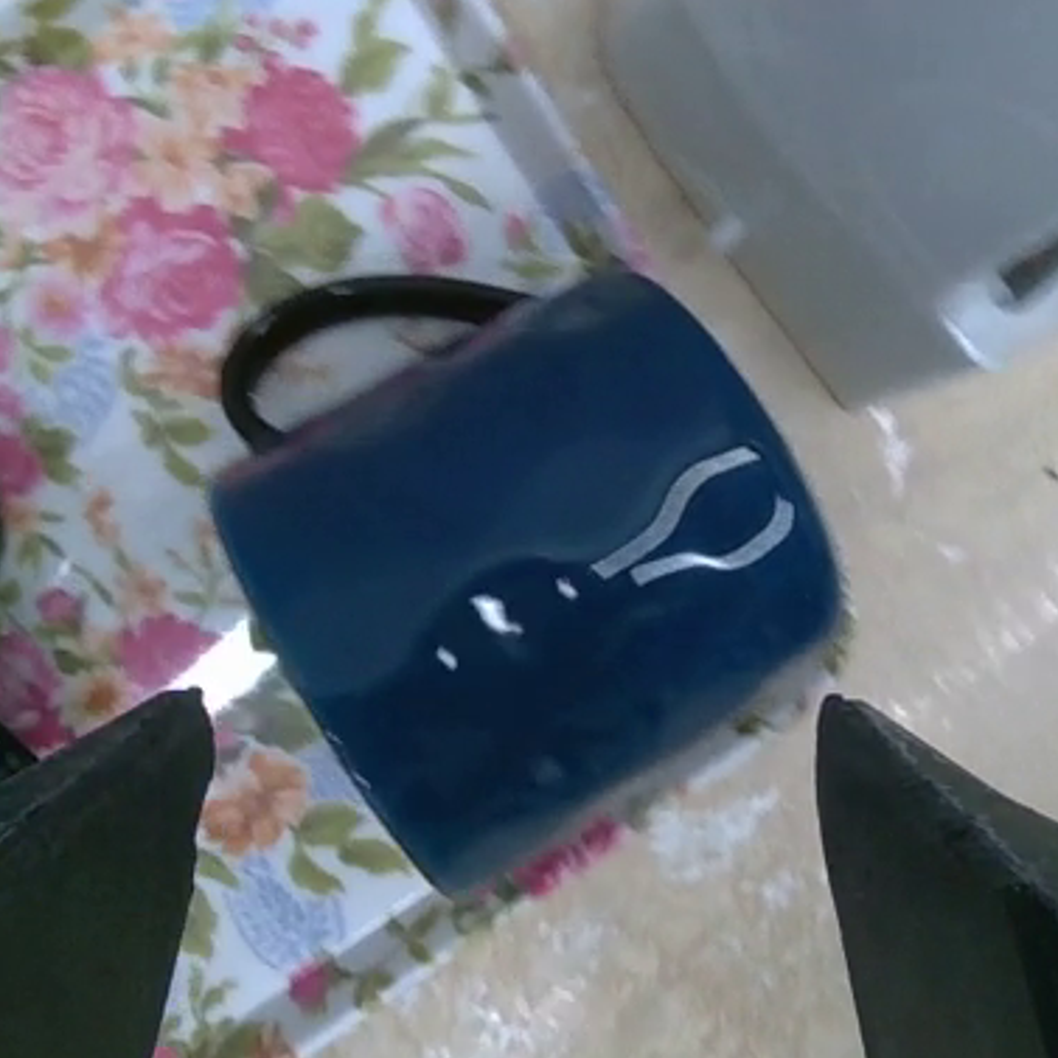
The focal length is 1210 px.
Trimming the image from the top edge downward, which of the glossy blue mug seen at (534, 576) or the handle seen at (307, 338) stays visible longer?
the glossy blue mug
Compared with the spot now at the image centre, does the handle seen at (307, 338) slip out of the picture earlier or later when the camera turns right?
earlier
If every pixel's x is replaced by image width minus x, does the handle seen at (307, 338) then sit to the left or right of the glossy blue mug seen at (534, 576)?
right
